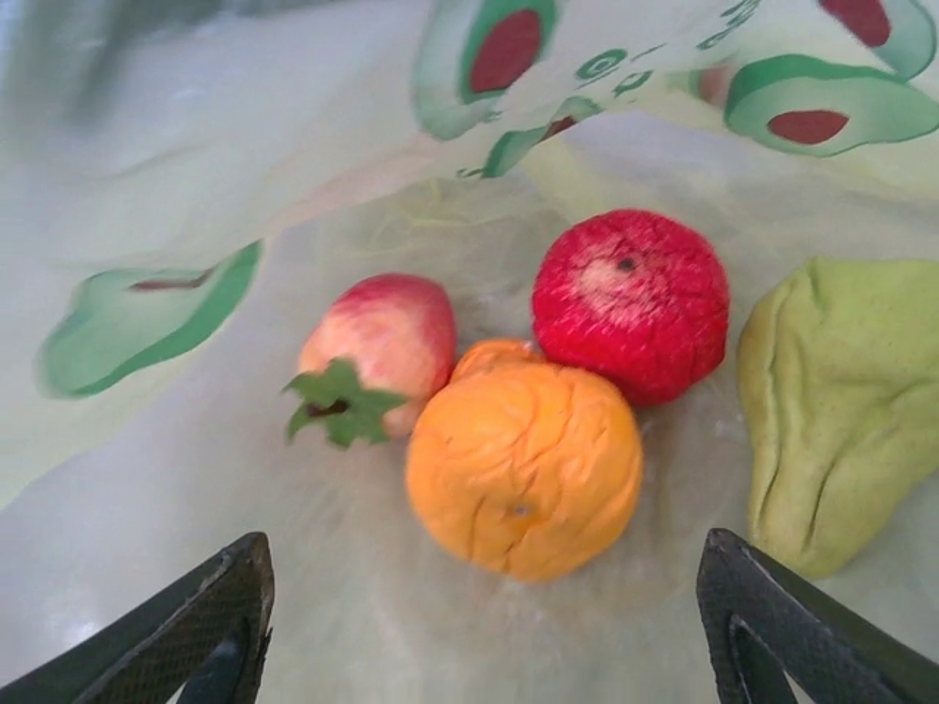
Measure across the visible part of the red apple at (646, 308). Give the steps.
Real size ≈ 6.4 cm
Edge pixels: (546, 254), (725, 351)
Size in pixels = √((725 − 546)² + (351 − 254)²) = 204 px
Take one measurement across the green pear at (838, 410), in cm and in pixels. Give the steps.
Real size ≈ 8.5 cm
Edge pixels: (838, 260), (838, 568)
Size in pixels = 568 − 260 = 308 px
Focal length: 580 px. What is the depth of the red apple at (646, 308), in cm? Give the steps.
Depth = focal length × real size ÷ size in pixels = 580 × 6.4 ÷ 204 = 18.2 cm
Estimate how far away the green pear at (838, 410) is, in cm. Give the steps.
Depth = focal length × real size ÷ size in pixels = 580 × 8.5 ÷ 308 = 16.0 cm
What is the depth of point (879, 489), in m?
0.148
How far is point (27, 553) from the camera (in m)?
0.227
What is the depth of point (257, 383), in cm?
25.3
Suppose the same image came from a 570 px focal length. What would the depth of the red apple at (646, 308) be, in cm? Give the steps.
Depth = focal length × real size ÷ size in pixels = 570 × 6.4 ÷ 204 = 17.9 cm
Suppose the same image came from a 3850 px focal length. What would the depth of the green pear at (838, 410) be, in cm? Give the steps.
Depth = focal length × real size ÷ size in pixels = 3850 × 8.5 ÷ 308 = 106.2 cm
